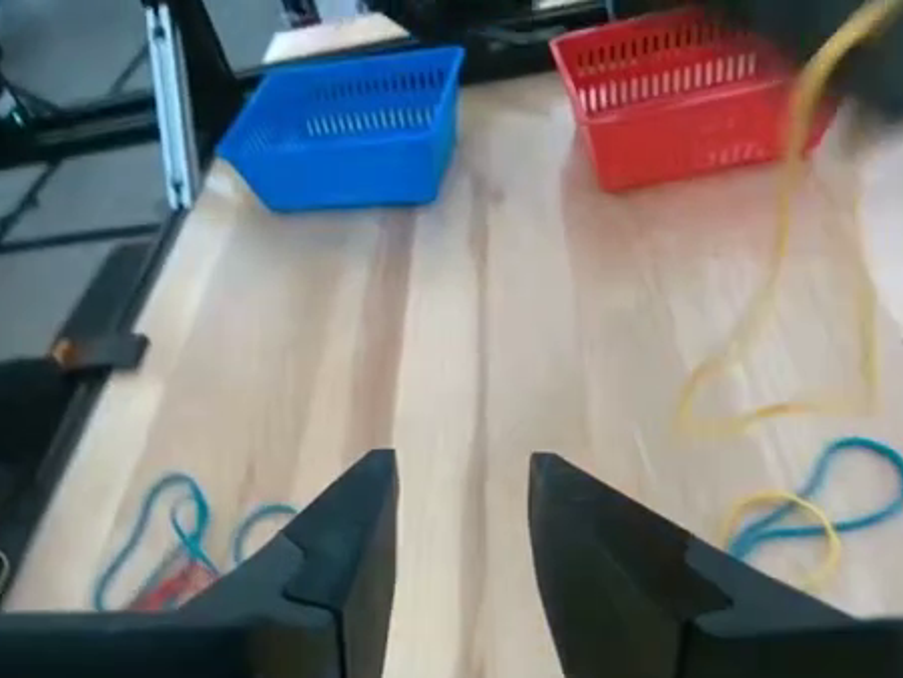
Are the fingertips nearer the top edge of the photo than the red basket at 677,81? No
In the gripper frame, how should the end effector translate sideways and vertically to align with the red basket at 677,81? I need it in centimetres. 17.2 centimetres to the right / 8.1 centimetres up
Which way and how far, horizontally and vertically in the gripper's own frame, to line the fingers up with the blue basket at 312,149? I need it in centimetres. 7.1 centimetres to the left / 3.8 centimetres up
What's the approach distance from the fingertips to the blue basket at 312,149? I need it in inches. Around 13.3 inches
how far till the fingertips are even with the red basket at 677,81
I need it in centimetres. Around 38.1 centimetres
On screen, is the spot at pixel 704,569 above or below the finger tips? Below
